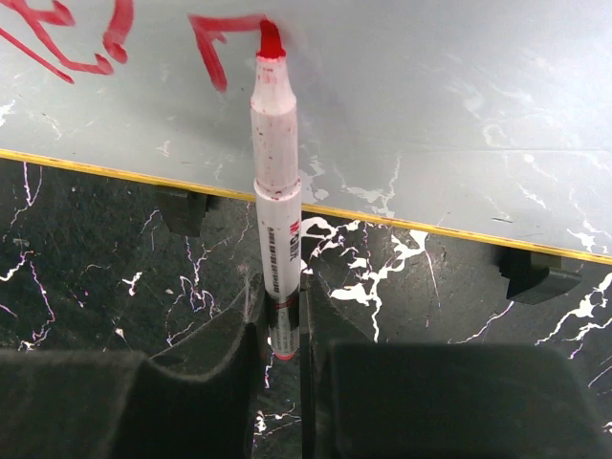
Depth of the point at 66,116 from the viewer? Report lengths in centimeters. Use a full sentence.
In camera coordinates, the point at 66,116 has a depth of 12.5 cm.
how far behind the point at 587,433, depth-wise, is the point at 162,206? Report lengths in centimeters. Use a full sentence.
From the viewpoint, the point at 162,206 is farther than the point at 587,433 by approximately 13.0 cm.
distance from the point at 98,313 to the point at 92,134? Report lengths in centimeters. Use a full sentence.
Measured point to point, the point at 98,313 and the point at 92,134 are 13.0 cm apart.
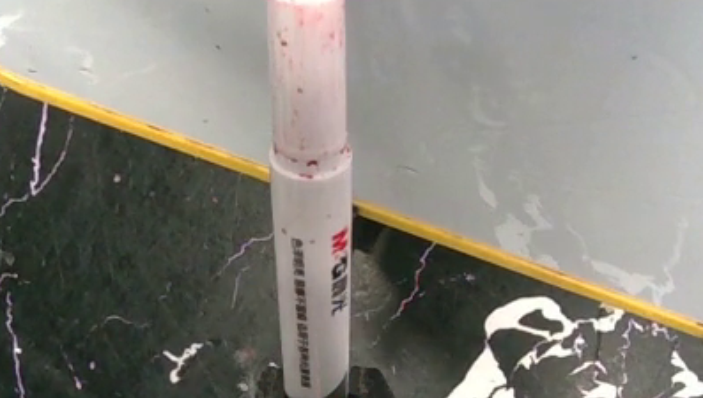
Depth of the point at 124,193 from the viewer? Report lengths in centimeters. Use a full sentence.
In camera coordinates, the point at 124,193 has a depth of 21.3 cm.
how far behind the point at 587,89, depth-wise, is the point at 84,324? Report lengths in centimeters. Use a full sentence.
From the viewpoint, the point at 84,324 is farther than the point at 587,89 by approximately 12.1 cm.
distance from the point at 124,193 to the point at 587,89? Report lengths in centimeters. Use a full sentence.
Measured point to point, the point at 124,193 and the point at 587,89 are 14.5 cm apart.
